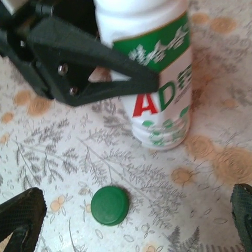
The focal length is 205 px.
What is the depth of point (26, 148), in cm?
28.0
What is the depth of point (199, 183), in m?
0.212
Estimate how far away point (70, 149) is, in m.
0.264
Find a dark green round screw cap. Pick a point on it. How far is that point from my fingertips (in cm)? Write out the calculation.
Where the fingertips would meet: pixel (138, 196), depth ≈ 9.6 cm
Dark green round screw cap: pixel (110, 205), depth ≈ 21.1 cm
Forward = object depth − fingertip depth = 21.1 − 9.6 = 11.5 cm
Right of the fingertips ≈ -2.7 cm
Down from the fingertips ≈ 4.8 cm
Straight-line distance = √(forward² + right² + down²) = √(11.5² + (-2.7)² + 4.8²) = 12.8 cm
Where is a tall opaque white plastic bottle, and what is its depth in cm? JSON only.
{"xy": [163, 78], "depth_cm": 13.6}
